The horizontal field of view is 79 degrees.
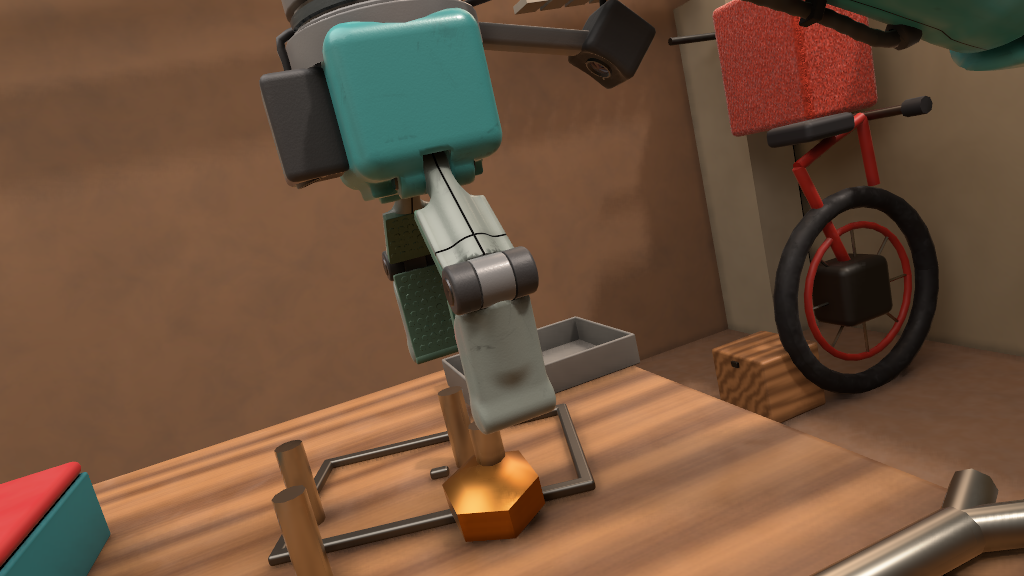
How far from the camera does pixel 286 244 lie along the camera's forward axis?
2287 mm

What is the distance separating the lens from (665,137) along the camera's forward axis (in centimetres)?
279.7

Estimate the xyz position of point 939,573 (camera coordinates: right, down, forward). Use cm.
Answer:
(14.8, 9.9, 21.5)

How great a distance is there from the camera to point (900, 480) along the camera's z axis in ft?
0.918

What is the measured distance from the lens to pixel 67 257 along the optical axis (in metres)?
2.057

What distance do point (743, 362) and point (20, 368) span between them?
7.782 feet

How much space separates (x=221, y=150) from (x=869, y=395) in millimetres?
2357

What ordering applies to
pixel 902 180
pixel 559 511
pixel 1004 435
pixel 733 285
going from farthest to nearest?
pixel 733 285, pixel 902 180, pixel 1004 435, pixel 559 511

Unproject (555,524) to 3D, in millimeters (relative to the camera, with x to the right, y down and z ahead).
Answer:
(22, 118, 309)

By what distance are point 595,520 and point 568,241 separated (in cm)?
240.4

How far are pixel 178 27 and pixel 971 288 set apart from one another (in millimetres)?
2866

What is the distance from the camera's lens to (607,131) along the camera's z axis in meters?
2.695

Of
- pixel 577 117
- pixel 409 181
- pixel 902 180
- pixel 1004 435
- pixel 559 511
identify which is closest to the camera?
pixel 409 181

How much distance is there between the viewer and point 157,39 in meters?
2.089

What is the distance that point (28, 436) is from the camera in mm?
2064

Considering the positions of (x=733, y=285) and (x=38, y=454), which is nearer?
(x=38, y=454)

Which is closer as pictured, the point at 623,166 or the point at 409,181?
the point at 409,181

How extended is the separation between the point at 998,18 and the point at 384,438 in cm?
42.9

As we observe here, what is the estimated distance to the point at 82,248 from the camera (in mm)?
2069

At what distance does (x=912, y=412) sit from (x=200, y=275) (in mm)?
2373

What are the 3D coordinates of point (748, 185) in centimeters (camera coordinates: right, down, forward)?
(100.1, -43.4, 261.7)

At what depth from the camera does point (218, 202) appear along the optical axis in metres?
2.197

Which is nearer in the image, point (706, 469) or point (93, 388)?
point (706, 469)
